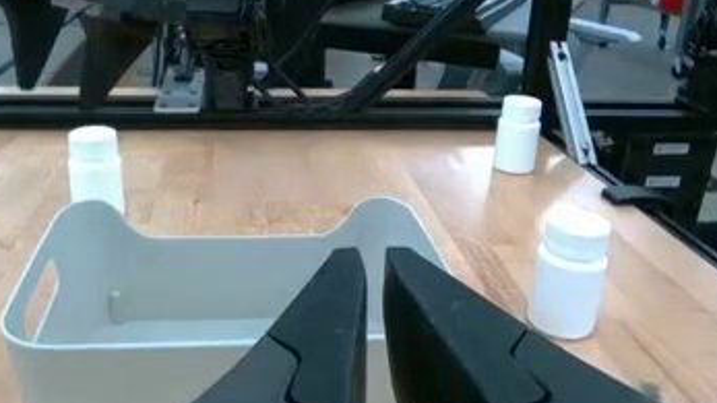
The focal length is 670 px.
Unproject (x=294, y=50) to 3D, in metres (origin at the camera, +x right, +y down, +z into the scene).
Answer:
(-0.101, -0.234, 1.018)

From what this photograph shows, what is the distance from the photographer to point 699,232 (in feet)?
1.988

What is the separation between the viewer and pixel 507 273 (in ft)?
1.591

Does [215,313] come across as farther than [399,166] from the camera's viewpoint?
No

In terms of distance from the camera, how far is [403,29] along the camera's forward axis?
103.1 centimetres

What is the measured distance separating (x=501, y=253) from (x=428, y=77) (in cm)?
60.9

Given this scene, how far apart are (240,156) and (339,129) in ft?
0.466

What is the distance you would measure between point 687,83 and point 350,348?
93.0 centimetres

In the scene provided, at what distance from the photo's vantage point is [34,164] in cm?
60.7

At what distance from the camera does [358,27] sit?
104.8 cm

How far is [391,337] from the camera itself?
10.0 cm

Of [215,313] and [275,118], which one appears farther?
[275,118]

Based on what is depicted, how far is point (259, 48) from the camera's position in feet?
2.413

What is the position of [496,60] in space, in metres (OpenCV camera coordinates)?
(0.212, -0.219, 1.043)

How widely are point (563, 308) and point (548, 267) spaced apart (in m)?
0.027

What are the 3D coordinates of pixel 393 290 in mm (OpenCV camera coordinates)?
(5, 13, 98)

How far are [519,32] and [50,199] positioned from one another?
0.700 meters

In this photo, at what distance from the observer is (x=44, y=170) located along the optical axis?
0.593 meters

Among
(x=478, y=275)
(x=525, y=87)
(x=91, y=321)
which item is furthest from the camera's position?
(x=525, y=87)

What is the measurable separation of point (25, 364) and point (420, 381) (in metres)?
0.211

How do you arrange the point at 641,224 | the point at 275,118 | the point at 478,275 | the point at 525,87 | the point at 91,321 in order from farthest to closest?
the point at 525,87, the point at 275,118, the point at 641,224, the point at 478,275, the point at 91,321

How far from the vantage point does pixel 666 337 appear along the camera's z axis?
427 millimetres

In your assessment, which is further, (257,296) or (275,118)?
(275,118)
